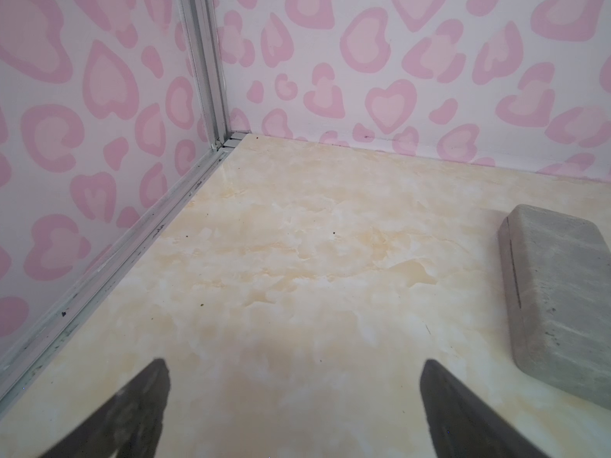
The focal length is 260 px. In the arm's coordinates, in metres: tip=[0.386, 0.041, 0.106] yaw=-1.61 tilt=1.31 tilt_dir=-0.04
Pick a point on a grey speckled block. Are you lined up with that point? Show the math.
Grey speckled block: at (582, 342)
Spot straight below the gripper: (288, 444)
Gap right in the picture ≈ 0.189 m
Gap up in the picture ≈ 0.040 m
Picture right, in the arm's axes = (cos(yaw), sin(yaw)) = (cos(-1.61), sin(-1.61)) = (-0.039, -0.999)
Picture up, in the arm's axes = (-sin(yaw), cos(yaw)) = (0.999, -0.039)
Move = gap right × picture right + gap up × picture up = 0.189 × (-0.039, -0.999) + 0.040 × (0.999, -0.039) = (0.033, -0.190) m
New position = tip + move = (0.386, 0.041) + (0.033, -0.190) = (0.419, -0.149) m
Length of the move = √(0.033² + (-0.190)²) = 0.193 m
Lined up (within 0.02 m)? 0.193 ≥ 0.02, so no
